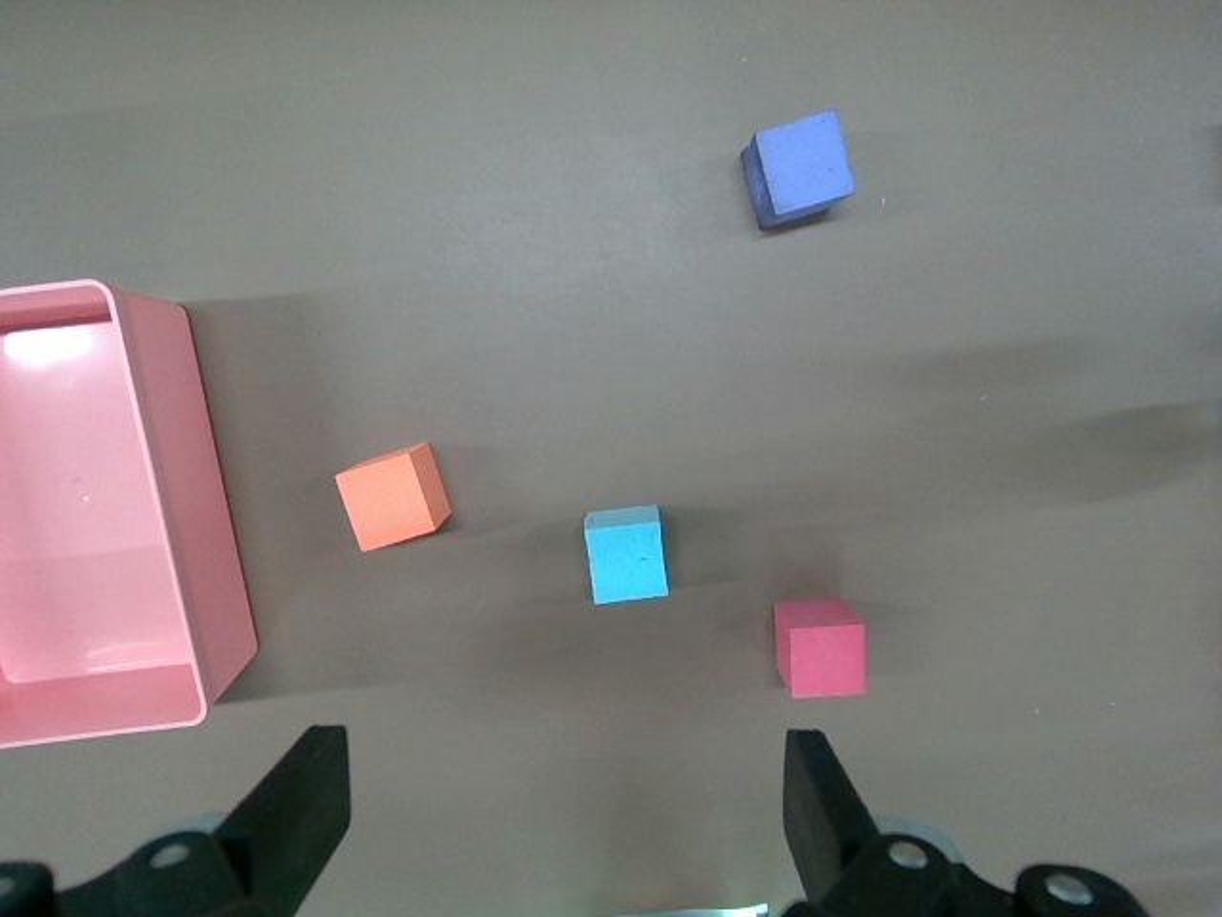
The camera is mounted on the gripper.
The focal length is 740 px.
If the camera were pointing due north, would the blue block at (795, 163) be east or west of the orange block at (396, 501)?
east
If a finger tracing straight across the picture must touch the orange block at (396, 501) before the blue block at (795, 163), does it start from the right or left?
left
